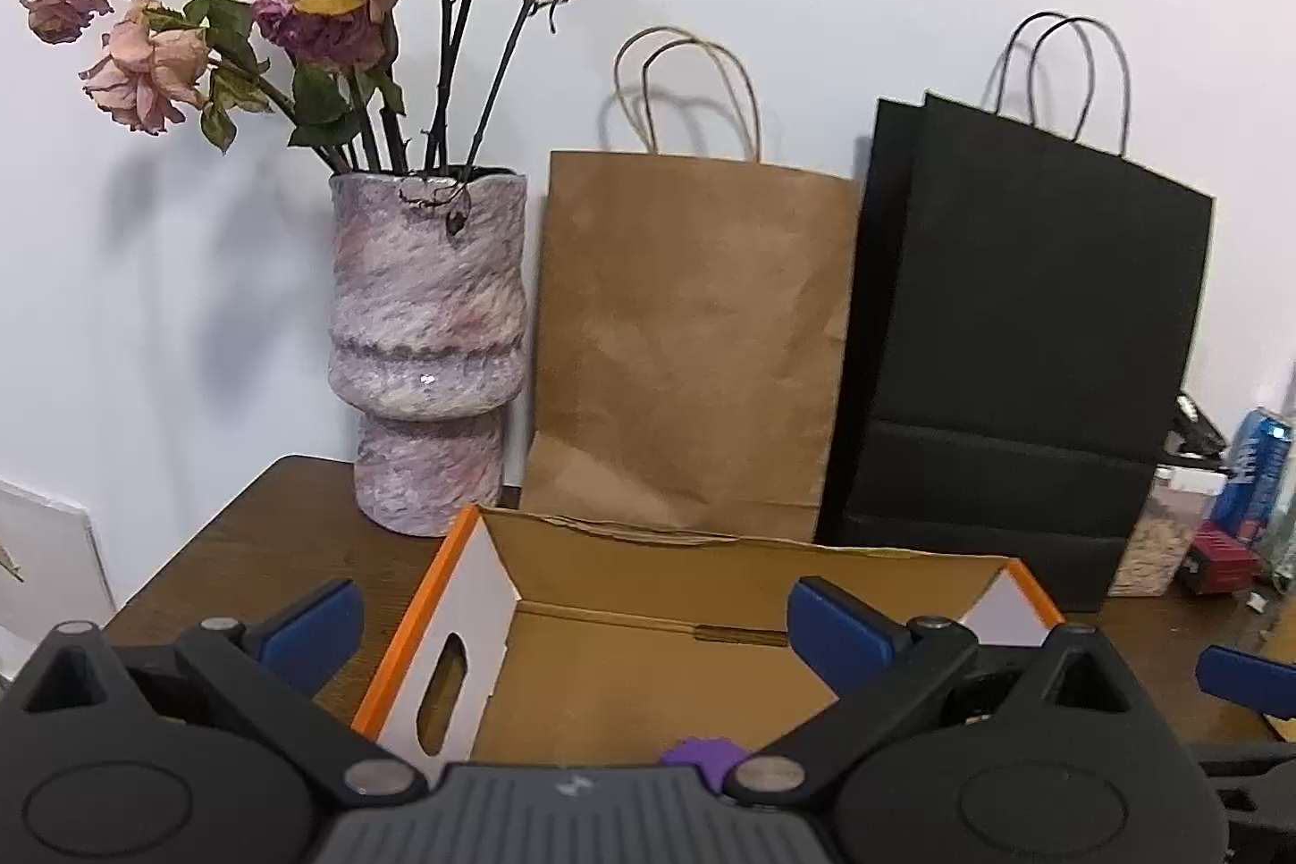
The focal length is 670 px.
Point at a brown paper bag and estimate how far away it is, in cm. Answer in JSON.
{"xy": [693, 307], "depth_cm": 41.1}
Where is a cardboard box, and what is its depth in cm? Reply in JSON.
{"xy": [603, 642], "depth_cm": 36.1}
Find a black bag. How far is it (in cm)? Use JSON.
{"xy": [1030, 272], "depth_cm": 32.8}
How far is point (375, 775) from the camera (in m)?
0.059
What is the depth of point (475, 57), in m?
0.426
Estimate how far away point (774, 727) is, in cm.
30.7
